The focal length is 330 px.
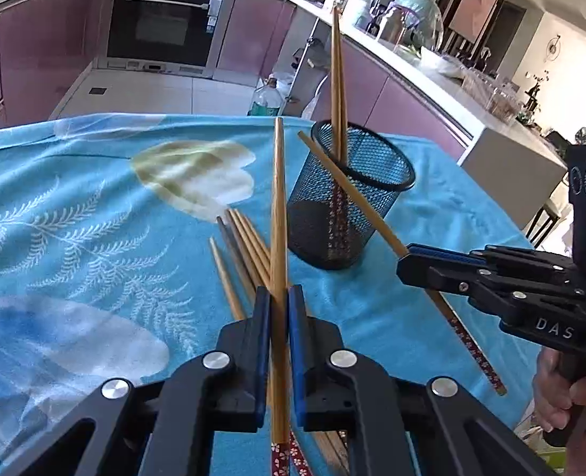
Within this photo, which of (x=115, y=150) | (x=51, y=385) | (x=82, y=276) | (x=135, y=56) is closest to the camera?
(x=51, y=385)

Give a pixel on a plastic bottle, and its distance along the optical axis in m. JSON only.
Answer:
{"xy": [268, 98], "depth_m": 1.699}

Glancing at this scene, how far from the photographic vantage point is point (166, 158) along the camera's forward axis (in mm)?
302

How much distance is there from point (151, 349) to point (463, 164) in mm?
737

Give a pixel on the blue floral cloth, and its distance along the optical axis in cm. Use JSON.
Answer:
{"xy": [7, 241], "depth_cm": 17.4}

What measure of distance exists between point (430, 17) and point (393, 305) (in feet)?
5.456

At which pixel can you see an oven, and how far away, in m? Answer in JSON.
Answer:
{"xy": [167, 18], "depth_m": 1.751}

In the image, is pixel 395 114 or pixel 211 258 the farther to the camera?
pixel 395 114

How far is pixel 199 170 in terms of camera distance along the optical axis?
30.8 centimetres

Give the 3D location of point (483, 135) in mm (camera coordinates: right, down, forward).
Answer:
(436, -222, 627)

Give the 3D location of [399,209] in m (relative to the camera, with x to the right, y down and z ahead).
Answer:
(0.130, -0.033, 0.385)

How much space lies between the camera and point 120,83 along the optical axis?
1.789 m

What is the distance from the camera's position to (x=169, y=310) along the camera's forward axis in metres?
0.205

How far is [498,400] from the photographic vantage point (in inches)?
9.19

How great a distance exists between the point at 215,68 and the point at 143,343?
95.06 inches

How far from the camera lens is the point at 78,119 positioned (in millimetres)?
283

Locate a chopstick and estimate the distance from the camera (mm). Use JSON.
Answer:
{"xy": [279, 210], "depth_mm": 159}

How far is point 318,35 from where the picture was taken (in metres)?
1.488

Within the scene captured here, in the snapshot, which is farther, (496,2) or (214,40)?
(496,2)

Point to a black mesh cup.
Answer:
[310, 228]

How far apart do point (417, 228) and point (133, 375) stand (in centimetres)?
33.1

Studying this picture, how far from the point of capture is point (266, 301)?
0.115m
